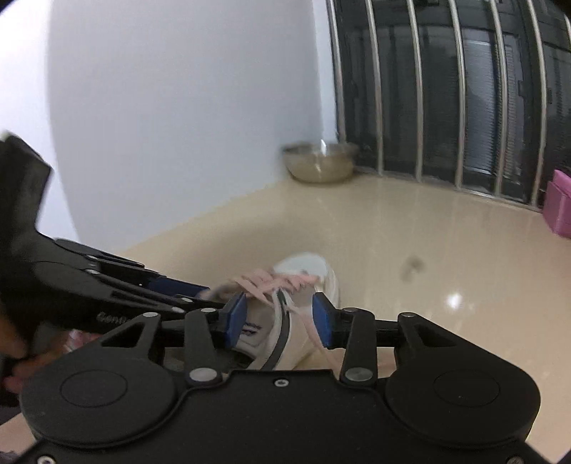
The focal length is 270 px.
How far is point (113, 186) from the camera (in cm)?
44.3
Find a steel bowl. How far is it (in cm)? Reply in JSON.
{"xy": [322, 163], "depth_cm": 68.3}
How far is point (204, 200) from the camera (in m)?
0.63
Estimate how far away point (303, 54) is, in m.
0.76
